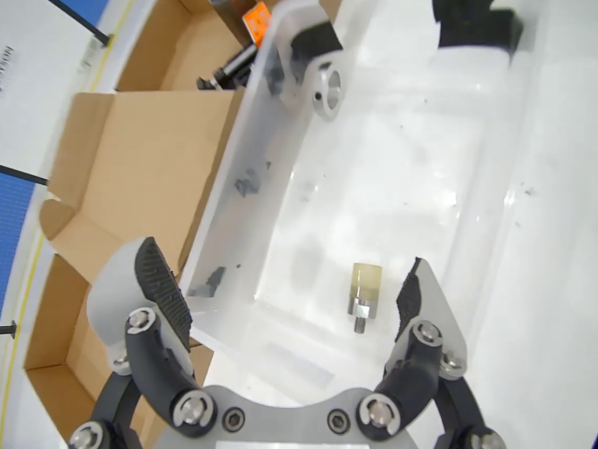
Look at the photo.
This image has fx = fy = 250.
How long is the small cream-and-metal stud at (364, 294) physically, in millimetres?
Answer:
61 millimetres
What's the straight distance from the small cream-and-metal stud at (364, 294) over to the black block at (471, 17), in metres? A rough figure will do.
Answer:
0.22 metres
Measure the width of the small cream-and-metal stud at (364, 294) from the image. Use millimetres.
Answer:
24 millimetres
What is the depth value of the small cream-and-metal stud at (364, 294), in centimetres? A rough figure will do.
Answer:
21 centimetres
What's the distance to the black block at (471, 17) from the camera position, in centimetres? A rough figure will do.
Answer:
16 centimetres
